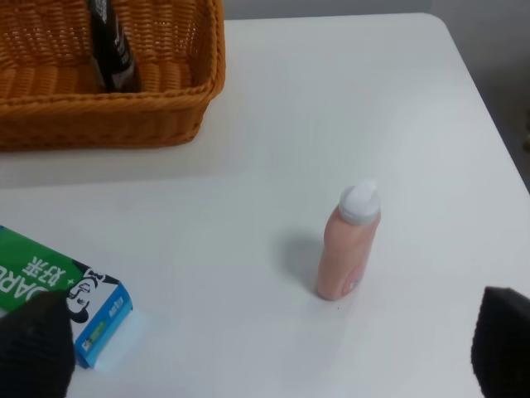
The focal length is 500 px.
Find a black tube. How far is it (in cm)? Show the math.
Position in the image: (112, 46)
Edge pixels: (93, 50), (128, 41)
Apparent span = sqrt((128 - 93)**2 + (50 - 41)**2) = 36 px
True span ~ 3.5 cm
Distance = focal length * true span / apparent span = 500 * 3.5 / 36 = 48.6 cm
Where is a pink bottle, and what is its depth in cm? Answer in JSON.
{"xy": [347, 244], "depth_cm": 35.8}
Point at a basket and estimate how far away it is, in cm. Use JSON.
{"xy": [100, 120], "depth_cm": 46.8}
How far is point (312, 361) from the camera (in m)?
0.388
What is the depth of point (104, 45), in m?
0.479
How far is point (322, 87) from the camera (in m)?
0.591
